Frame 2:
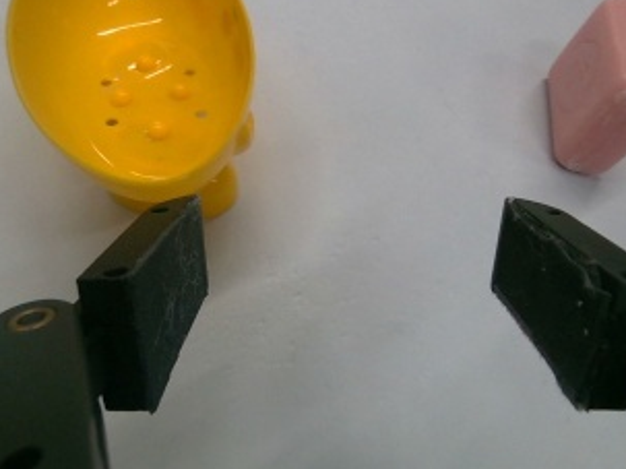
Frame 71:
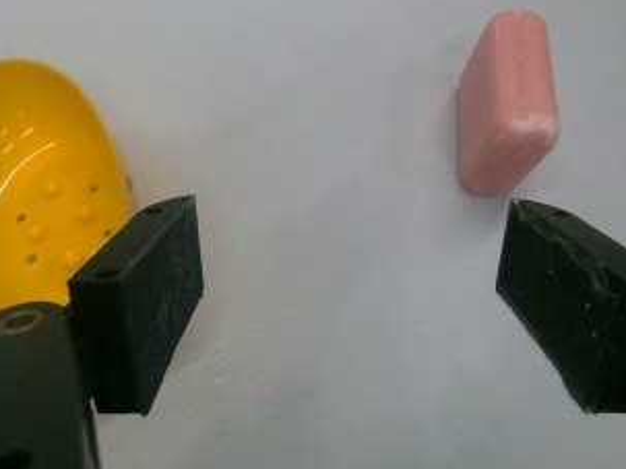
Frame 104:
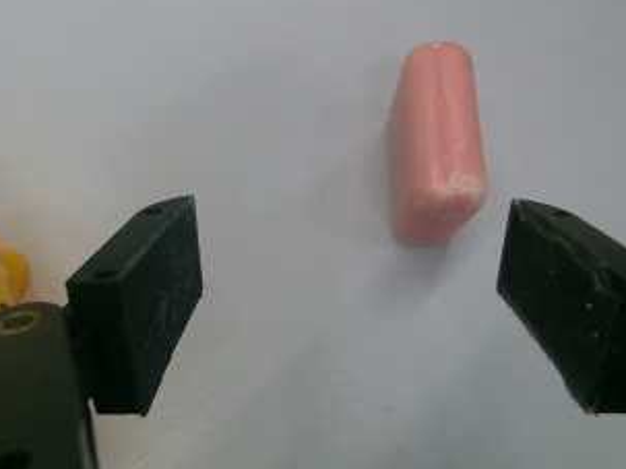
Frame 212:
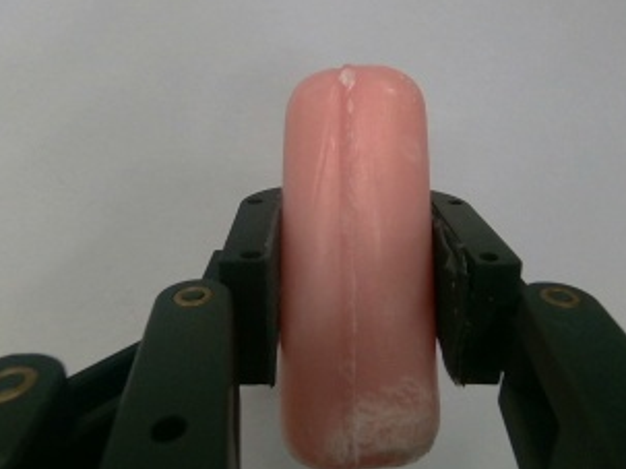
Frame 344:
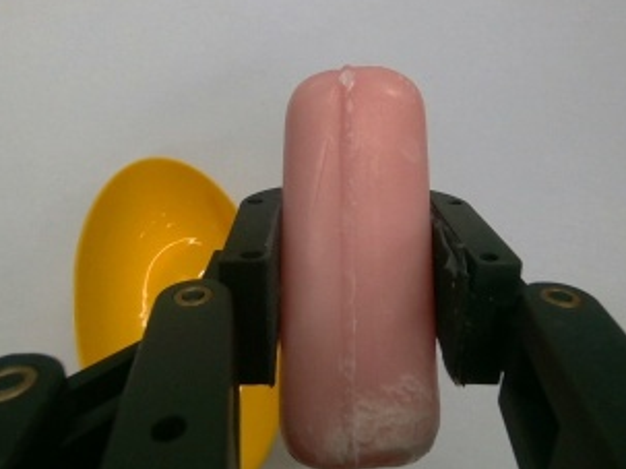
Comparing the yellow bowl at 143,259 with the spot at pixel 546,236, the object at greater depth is the spot at pixel 546,236.
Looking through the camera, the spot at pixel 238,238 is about 8.7 cm away.
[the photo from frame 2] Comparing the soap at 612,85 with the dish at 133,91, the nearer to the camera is the dish.
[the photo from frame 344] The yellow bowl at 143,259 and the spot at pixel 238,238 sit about 11.9 cm from each other.
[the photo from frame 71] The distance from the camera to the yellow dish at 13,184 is 19.3 cm.
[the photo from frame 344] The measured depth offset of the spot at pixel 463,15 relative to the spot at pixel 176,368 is 22.8 cm.
